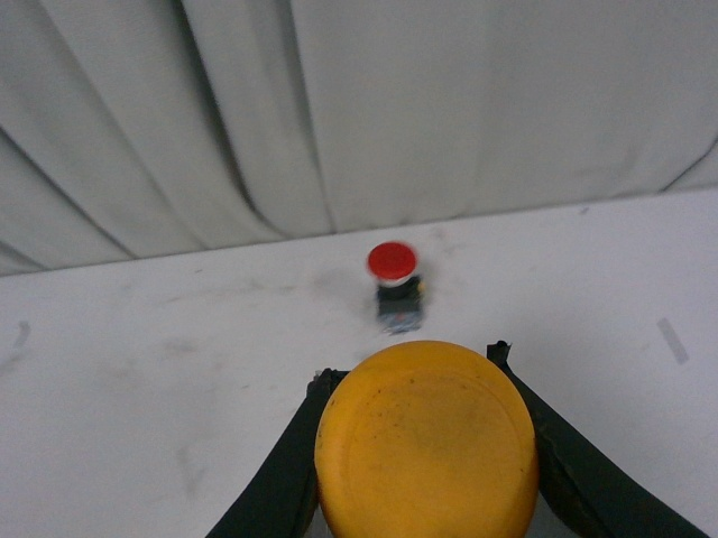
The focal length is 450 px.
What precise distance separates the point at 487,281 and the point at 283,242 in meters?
0.22

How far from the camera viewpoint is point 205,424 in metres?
0.36

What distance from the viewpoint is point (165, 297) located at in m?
0.46

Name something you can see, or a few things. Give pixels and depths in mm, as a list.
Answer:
- round yellow cap (425, 445): 70 mm

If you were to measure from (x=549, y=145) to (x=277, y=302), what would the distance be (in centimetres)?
27.9

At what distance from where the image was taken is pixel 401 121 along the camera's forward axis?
35.0cm

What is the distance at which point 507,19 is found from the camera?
28.7cm

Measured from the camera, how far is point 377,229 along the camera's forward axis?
18.42 inches

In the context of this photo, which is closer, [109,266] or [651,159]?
[651,159]

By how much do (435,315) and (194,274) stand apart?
261 millimetres

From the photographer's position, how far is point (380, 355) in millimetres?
79

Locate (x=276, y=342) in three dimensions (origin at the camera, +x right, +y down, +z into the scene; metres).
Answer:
(-0.074, 0.060, 0.397)

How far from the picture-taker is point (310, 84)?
1.059 ft

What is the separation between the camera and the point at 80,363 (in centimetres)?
42.4

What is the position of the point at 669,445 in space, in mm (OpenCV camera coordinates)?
(199, 110, 285)

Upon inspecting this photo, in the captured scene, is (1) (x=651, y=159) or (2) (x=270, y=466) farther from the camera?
(1) (x=651, y=159)

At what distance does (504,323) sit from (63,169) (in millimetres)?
393

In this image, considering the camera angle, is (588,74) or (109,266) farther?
(109,266)
